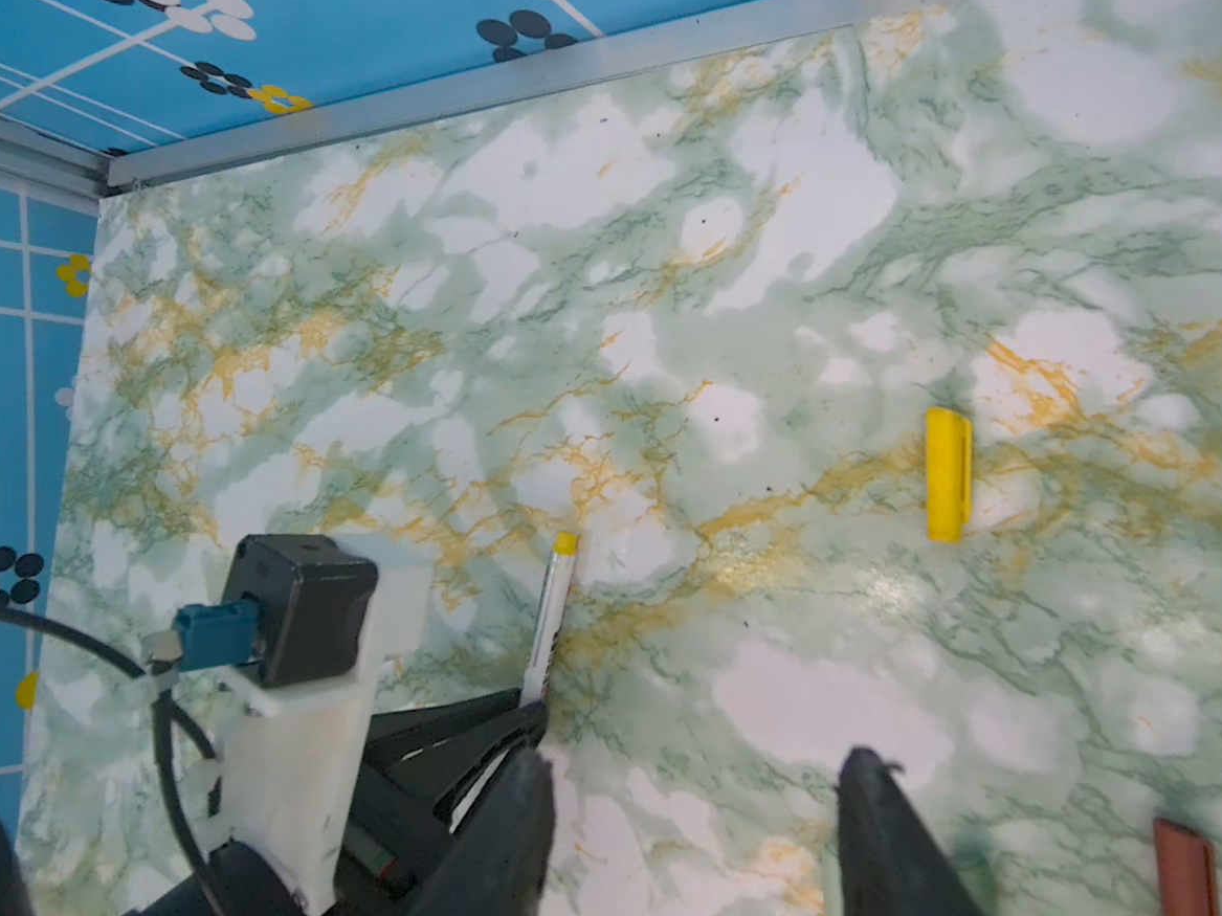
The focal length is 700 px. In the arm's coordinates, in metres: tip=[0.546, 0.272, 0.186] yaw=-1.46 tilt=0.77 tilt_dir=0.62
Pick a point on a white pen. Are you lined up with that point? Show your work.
White pen: at (560, 570)
Going straight down, the gripper lands at: (683, 787)
Error right in the picture: about -0.132 m
Error up in the picture: about 0.017 m
Picture right, in the arm's axes = (cos(yaw), sin(yaw)) = (cos(-1.46), sin(-1.46)) = (0.111, -0.994)
Picture up, in the arm's axes = (-sin(yaw), cos(yaw)) = (0.994, 0.111)
Move = error right * picture right + error up * picture up = -0.132 * (0.111, -0.994) + 0.017 * (0.994, 0.111) = (0.002, 0.133) m
Goal = tip + move = (0.546, 0.272) + (0.002, 0.133) = (0.548, 0.405) m
Distance to move = sqrt(0.002^2 + 0.133^2) = 0.133 m
Lined up (within 0.02 m)? 0.133 >= 0.02, so no
